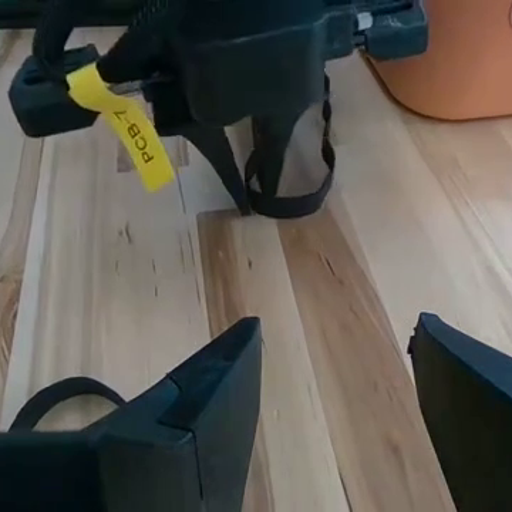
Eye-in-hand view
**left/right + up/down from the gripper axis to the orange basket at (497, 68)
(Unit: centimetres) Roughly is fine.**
Right by 12 centimetres; up by 6 centimetres

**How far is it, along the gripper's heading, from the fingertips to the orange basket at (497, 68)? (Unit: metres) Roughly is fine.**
0.22 metres

